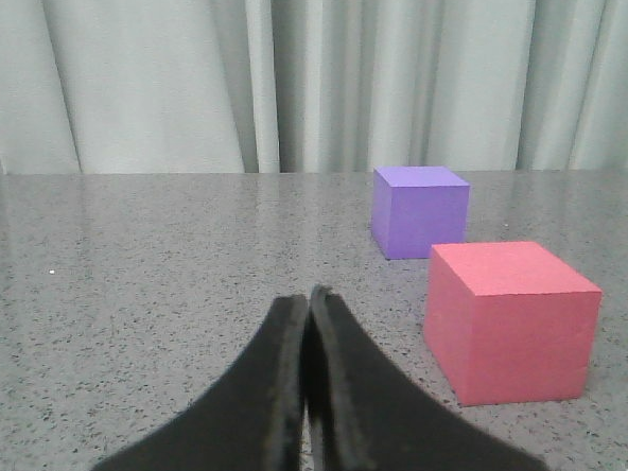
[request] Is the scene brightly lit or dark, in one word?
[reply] Bright
[request] Compute the depth of the surface at (x=336, y=99) in camera coordinates. Give it in mm.
[reply] 645
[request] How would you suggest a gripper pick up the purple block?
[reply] Close the jaws evenly on two opposite sides of it and lift it straight up.
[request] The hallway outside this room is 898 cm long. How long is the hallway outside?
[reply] The hallway outside is 898 cm long.
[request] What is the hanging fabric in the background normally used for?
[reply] Curtains like that are normally used to cover a window or screen off part of a room.
